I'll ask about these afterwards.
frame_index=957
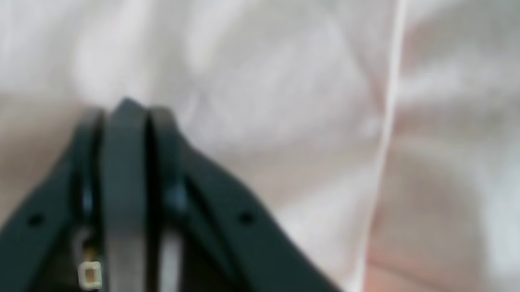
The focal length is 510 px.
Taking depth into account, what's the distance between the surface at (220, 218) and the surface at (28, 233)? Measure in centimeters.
approximately 3 cm

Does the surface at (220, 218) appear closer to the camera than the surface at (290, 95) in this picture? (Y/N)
Y

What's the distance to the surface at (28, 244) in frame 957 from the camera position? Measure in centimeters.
approximately 7 cm

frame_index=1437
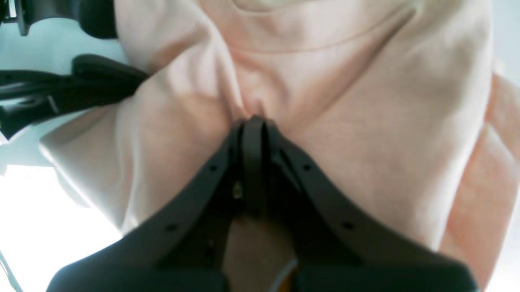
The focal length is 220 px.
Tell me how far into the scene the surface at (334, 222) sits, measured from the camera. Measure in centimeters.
approximately 6 cm

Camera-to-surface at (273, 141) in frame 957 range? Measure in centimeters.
approximately 14 cm

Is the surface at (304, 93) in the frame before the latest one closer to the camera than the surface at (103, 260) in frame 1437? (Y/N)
N

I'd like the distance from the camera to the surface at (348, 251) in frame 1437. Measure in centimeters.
approximately 5 cm

